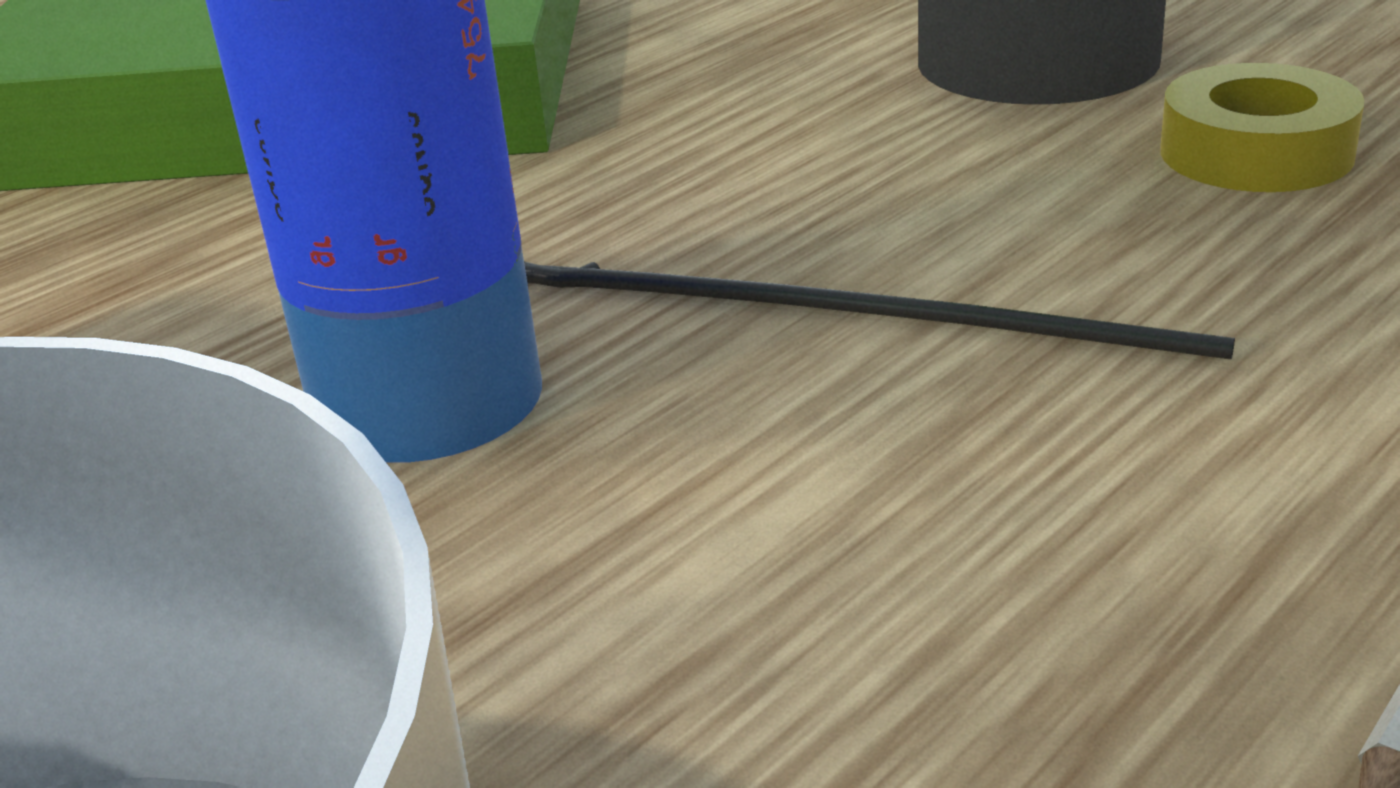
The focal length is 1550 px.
Depth check: is point 1173,14 in front of point 498,310 from the camera's point of view? Answer in JSON.
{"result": false}
What distance is there between point 778,6 and point 25,275? Answer in centimetres. Answer in JSON.
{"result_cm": 32.0}
Of point 998,321 and point 469,90, which one is farther from the camera? Answer in JSON.
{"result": "point 998,321"}
How far apart are point 469,90 and point 1280,295 in real space, point to point? Answer in centimetres. Answer in JSON.
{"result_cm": 22.1}
Pick the nearer of point 25,275 and point 778,6. Answer in JSON.
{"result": "point 25,275"}
I want to know how far point 1280,295 is from the camera. Answer in centimetres. Answer in JSON.
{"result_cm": 41.4}
what's the real distance point 1173,14 to point 998,321
Answer in centimetres. Answer in JSON.
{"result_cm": 25.9}
